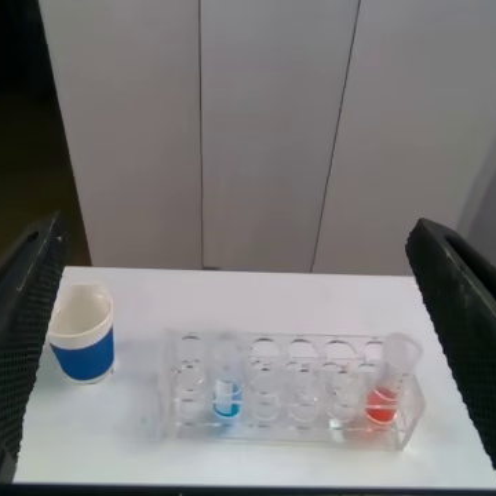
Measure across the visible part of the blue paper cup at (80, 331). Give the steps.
True span ~ 10.6 cm
Endpoints: (80, 284), (80, 382)
Span in the image = 382 - 284 = 98 px
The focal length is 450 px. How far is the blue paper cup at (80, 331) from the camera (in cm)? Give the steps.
Distance from the camera = focal length * true span / span in the image = 450 * 10.6 / 98 = 48.7 cm
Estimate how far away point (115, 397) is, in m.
0.479
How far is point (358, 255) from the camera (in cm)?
143.0
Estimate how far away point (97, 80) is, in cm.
110.6
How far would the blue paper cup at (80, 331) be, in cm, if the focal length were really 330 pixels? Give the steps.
Distance from the camera = focal length * true span / span in the image = 330 * 10.6 / 98 = 35.7 cm
